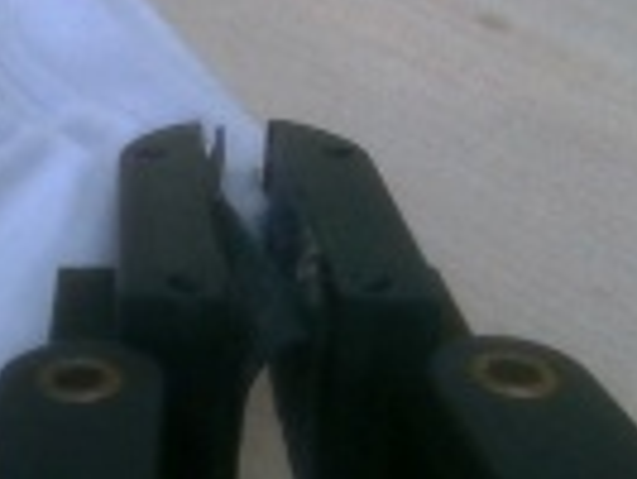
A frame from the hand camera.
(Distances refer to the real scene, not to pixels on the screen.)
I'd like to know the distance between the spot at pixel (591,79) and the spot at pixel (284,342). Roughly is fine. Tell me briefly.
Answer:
Straight line: 8 cm.
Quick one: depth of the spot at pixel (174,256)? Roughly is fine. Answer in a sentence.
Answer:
It's roughly 7 cm from the lens.
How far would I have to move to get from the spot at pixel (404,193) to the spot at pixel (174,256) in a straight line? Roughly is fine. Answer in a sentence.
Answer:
The distance is about 7 cm.
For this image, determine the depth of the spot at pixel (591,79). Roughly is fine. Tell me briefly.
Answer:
Roughly 14 cm from the viewpoint.
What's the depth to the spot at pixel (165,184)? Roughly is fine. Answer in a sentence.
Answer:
It's roughly 8 cm from the lens.
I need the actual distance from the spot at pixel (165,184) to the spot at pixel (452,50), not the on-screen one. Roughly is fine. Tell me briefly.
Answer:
Looks like 7 cm.
